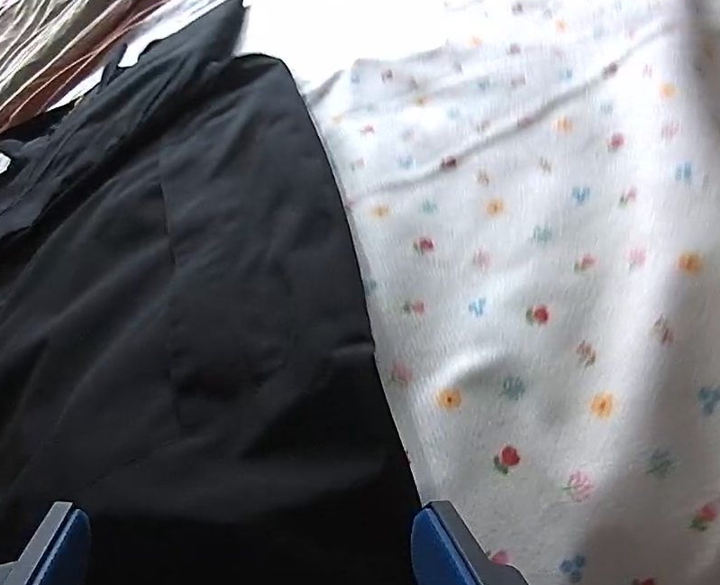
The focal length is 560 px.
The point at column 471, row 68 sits 24.3 cm from the camera.
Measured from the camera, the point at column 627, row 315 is 13.9 cm away.
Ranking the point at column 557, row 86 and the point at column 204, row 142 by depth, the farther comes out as the point at column 204, row 142.
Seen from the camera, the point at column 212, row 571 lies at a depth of 13.2 cm.
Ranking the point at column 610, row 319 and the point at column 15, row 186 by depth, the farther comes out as the point at column 15, row 186.
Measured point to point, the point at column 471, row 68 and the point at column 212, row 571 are 23.1 cm apart.
